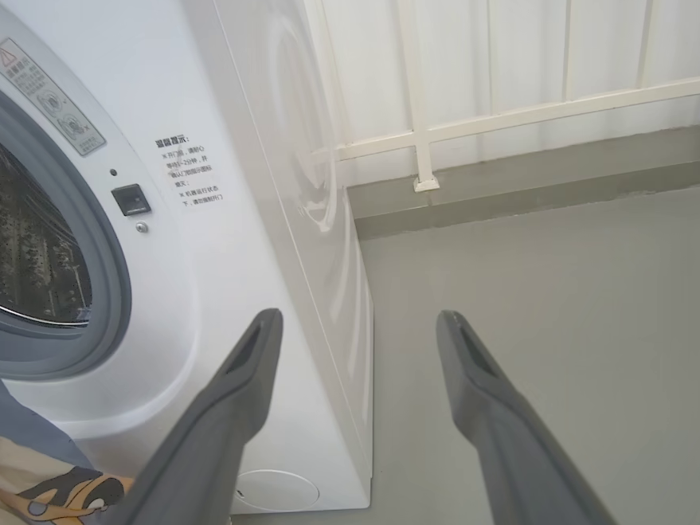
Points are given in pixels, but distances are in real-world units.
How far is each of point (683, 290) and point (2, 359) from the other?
0.94 m

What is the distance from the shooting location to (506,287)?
0.74 meters

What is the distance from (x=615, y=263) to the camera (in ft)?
2.38

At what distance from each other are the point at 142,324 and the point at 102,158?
0.15 meters

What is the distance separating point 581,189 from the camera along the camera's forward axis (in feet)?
2.94

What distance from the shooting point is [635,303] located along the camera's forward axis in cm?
63.8

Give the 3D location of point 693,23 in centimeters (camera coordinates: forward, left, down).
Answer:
(80.5, -75.2, -52.3)

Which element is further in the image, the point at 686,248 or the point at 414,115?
the point at 414,115

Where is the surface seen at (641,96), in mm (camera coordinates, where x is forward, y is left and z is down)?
(875, -675, -383)

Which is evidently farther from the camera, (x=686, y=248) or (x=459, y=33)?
(x=459, y=33)

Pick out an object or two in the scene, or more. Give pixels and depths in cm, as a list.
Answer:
- white railing (558,110): 89.5 cm

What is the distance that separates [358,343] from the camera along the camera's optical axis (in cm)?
53.8

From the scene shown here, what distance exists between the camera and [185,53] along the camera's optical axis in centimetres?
20.2

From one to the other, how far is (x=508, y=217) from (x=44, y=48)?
90.7 cm

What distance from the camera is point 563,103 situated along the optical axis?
2.925ft

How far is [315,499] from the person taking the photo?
0.44 m

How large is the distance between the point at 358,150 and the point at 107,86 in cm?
77.1

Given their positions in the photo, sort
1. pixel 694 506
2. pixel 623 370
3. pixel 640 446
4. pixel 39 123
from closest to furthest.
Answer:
pixel 39 123 → pixel 694 506 → pixel 640 446 → pixel 623 370
